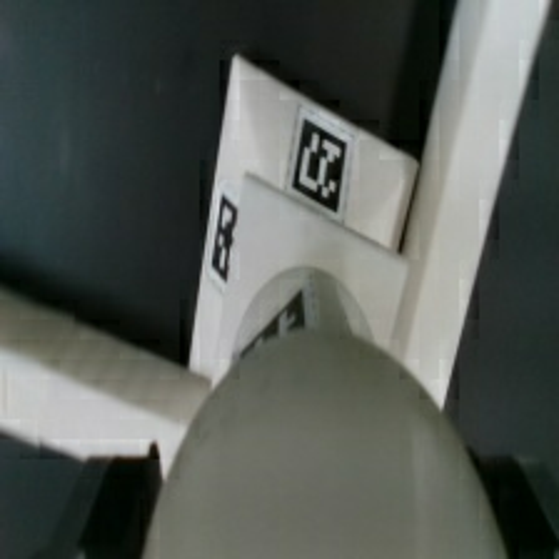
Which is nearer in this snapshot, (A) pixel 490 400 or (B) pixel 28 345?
(B) pixel 28 345

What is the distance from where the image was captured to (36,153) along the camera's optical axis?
18.4 centimetres

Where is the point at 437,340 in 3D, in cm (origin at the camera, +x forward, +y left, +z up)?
(16.6, -6.5, -1.5)

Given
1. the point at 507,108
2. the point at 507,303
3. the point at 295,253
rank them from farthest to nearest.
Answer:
the point at 507,303, the point at 507,108, the point at 295,253

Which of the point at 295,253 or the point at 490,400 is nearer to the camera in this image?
the point at 295,253

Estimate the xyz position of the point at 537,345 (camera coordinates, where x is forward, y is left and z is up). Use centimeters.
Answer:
(20.0, -12.9, -2.0)

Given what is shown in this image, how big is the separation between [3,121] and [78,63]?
0.130 feet

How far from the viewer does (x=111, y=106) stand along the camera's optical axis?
18.0 cm

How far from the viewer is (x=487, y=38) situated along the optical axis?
0.472ft

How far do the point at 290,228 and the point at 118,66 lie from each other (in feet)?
0.336

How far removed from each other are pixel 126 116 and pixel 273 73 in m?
0.068

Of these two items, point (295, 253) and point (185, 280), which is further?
point (185, 280)

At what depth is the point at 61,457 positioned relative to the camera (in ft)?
0.695

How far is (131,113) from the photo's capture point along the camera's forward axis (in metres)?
0.181

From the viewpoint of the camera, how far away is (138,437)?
0.174 metres

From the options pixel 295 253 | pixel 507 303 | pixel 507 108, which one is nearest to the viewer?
pixel 295 253

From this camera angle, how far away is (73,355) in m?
0.174

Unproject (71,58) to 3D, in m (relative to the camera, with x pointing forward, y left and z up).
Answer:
(0.177, 0.095, 0.054)

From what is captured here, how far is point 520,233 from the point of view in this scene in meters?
0.190

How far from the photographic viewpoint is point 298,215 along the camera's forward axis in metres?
0.124

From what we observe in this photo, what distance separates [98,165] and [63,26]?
3.6 cm

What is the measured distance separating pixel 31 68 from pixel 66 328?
0.222 feet

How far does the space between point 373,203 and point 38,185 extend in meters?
0.155
